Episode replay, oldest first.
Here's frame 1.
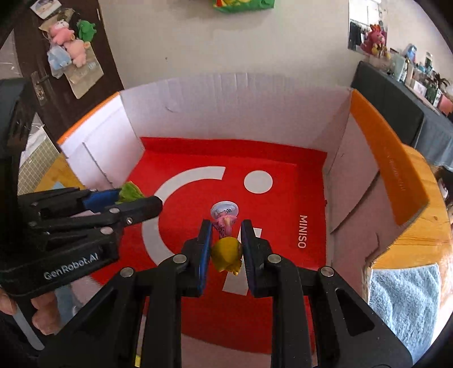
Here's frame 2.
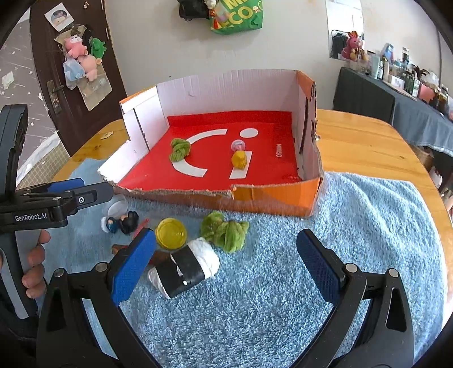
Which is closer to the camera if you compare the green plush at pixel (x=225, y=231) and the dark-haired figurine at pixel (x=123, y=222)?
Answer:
the green plush
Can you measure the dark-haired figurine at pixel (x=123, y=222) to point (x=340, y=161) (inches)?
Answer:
~12.2 inches
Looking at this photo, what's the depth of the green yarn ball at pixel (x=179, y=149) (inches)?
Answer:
~10.1 inches
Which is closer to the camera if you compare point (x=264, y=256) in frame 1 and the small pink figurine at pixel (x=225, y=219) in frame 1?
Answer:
point (x=264, y=256) in frame 1
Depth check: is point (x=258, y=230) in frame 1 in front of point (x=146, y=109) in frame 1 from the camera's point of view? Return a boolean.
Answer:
true
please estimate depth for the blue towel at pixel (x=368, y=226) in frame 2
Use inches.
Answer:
~5.3 inches
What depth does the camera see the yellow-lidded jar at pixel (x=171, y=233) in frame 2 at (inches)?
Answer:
~6.3 inches
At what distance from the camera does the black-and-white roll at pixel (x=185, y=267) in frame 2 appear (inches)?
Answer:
~5.0 inches
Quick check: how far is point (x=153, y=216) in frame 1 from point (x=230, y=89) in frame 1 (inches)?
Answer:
~5.6 inches
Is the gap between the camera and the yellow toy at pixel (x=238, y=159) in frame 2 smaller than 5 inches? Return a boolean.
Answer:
false
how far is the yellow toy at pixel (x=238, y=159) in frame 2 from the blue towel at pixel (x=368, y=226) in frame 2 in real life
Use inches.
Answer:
~7.0 inches
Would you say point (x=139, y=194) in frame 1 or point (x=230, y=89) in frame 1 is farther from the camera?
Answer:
point (x=230, y=89) in frame 1
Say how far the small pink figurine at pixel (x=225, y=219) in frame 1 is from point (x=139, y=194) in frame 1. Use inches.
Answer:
~3.2 inches
